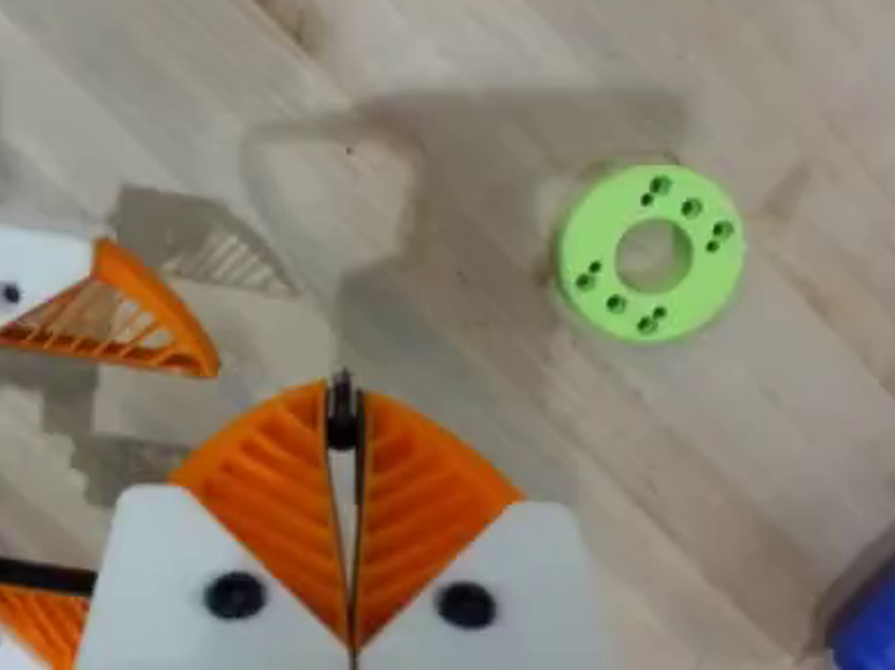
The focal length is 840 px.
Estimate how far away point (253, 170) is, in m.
0.43
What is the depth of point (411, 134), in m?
0.42
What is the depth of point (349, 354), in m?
0.45
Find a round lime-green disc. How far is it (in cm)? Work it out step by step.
Position in the image: (652, 191)
Opposite edges: (587, 318), (717, 188)
Apparent size = √((717 - 587)² + (318 - 188)²) = 184 px
True size ≈ 8.6 cm
Depth = focal length · true size / apparent size = 840 · 8.6 / 184 = 39.3 cm
